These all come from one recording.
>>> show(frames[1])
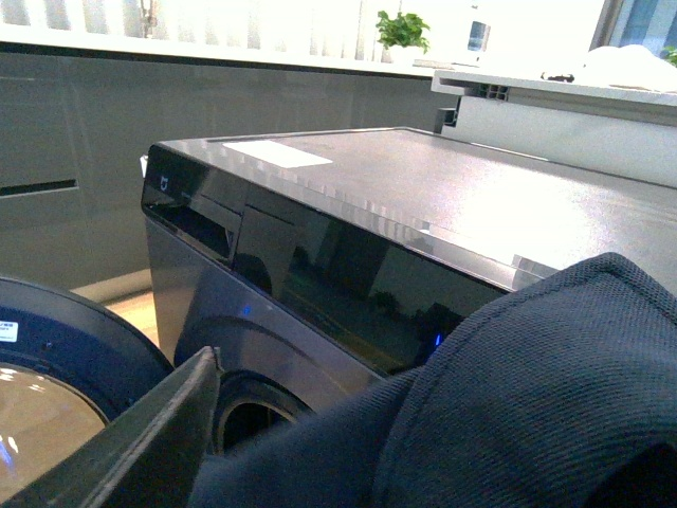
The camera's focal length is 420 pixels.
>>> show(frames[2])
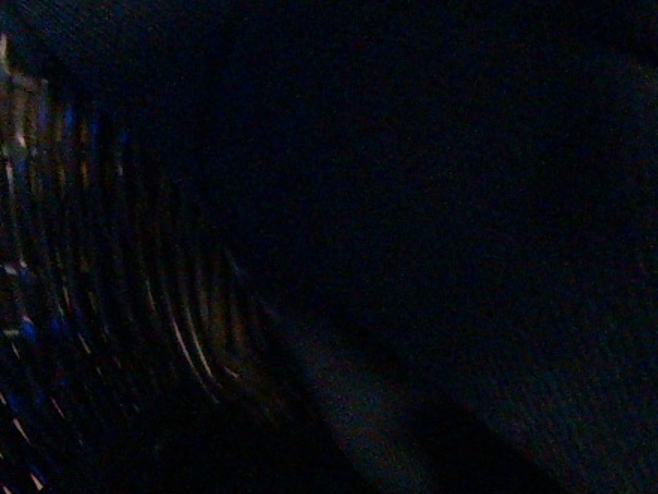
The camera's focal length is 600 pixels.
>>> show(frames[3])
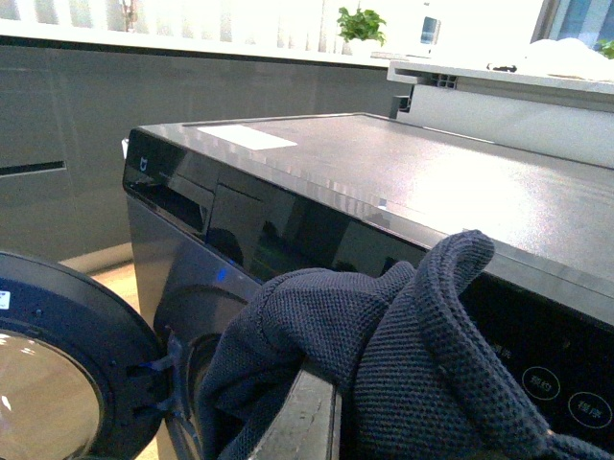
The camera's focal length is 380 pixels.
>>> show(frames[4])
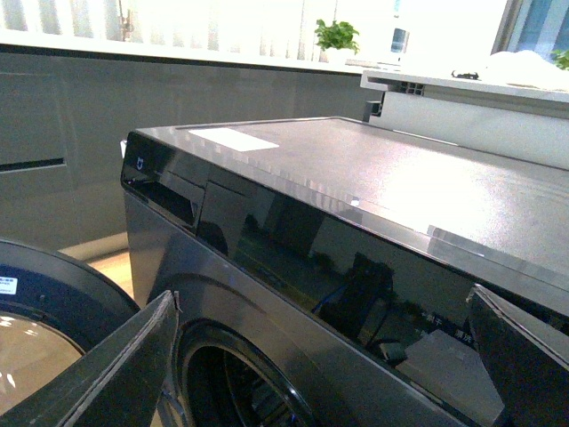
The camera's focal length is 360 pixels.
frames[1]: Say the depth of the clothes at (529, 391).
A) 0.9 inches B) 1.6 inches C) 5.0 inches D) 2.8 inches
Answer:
D
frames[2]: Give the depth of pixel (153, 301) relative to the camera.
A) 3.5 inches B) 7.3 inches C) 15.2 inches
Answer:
B
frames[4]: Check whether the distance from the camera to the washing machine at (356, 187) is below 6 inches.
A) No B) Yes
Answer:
A
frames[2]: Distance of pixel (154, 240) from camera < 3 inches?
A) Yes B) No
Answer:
B
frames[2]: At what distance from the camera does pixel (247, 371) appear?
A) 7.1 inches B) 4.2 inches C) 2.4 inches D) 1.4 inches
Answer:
A
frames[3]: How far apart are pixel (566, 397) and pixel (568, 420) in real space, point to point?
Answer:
0.5 inches
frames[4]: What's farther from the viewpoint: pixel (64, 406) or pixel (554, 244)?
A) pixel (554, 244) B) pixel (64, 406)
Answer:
A
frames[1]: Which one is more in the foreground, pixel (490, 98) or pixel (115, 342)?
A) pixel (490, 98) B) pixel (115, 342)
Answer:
B
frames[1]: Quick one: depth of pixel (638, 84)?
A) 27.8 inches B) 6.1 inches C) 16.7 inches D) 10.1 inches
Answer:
A
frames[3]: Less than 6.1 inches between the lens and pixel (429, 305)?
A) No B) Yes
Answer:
B
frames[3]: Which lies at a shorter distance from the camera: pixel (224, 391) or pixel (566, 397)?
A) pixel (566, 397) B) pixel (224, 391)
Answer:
B
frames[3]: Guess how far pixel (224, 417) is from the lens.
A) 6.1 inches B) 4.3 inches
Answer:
B
